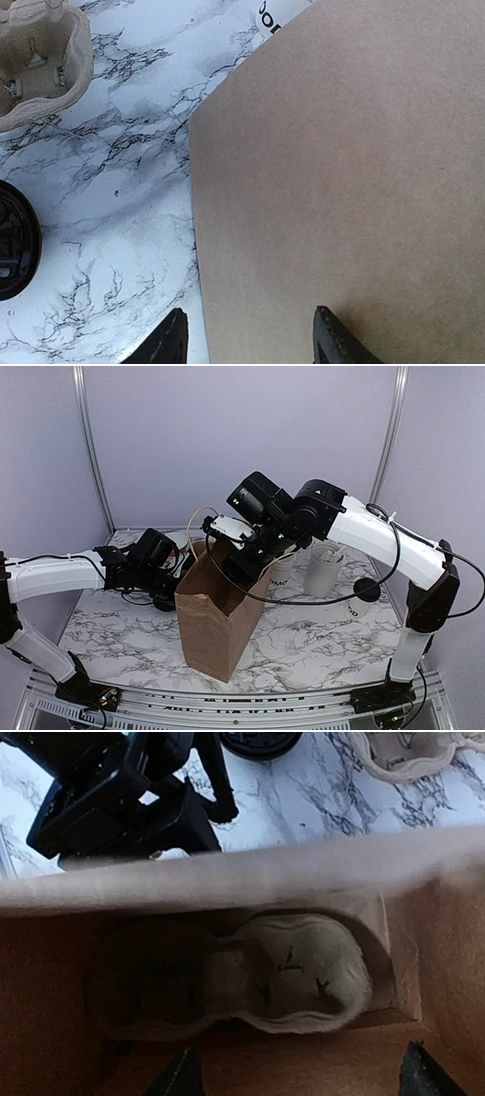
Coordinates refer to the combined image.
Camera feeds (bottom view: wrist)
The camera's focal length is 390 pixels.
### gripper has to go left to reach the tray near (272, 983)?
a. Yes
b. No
a. Yes

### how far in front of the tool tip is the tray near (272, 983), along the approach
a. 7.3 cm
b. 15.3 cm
b. 15.3 cm

